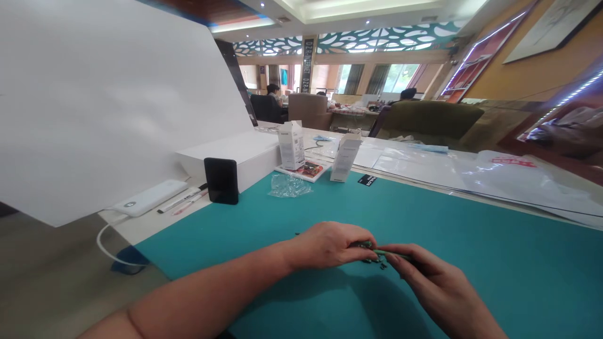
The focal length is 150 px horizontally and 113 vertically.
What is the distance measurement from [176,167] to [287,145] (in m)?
0.398

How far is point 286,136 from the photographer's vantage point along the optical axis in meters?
0.494

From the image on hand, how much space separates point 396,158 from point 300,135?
577mm

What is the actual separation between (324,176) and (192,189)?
1.449 ft

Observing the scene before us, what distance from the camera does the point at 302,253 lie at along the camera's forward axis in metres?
0.190

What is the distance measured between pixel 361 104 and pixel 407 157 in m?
3.551

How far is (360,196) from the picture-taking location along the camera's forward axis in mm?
477

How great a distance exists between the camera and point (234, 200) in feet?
1.350

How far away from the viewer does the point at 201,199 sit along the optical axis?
42.7cm

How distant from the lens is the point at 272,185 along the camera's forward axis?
1.583 ft

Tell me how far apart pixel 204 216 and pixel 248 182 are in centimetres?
20.5

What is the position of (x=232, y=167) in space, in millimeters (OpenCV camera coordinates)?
(-171, -9, 373)

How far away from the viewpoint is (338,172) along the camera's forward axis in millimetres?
508

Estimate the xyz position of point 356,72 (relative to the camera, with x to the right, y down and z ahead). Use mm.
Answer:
(2129, -4921, 5620)

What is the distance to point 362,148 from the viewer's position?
922 millimetres

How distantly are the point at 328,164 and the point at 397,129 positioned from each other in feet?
4.774

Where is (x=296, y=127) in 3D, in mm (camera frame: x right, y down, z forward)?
(-15, -193, 501)

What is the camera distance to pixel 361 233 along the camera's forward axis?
8.19 inches
